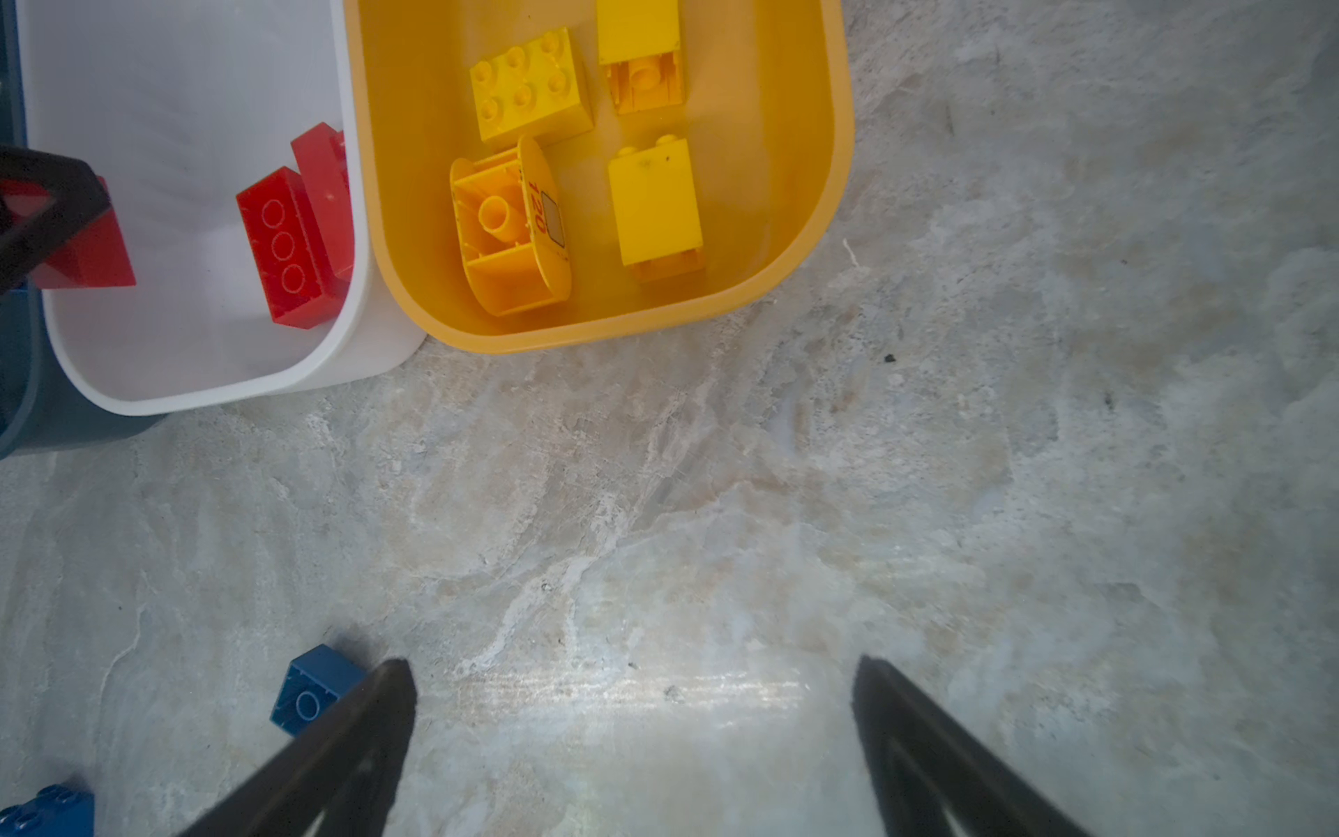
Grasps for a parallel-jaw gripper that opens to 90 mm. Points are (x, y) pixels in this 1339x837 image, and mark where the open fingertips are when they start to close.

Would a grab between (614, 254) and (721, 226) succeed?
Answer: Yes

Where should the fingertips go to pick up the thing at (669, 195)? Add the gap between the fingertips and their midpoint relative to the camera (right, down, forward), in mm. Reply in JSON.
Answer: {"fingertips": [[605, 239], [726, 211]], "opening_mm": 54, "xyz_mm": [12, -78, 205]}

